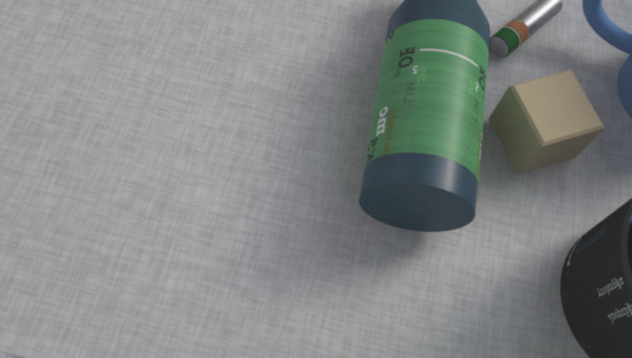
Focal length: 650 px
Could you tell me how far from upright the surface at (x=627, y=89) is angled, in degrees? 6
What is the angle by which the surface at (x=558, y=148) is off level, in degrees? 90
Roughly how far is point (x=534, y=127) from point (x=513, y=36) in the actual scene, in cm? 7.4
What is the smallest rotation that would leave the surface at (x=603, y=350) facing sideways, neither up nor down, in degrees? 0
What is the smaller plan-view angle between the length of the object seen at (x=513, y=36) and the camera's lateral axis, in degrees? 43
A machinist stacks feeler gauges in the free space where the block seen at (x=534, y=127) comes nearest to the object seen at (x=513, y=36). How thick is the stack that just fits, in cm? 3.2
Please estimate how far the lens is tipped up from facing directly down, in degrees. 25
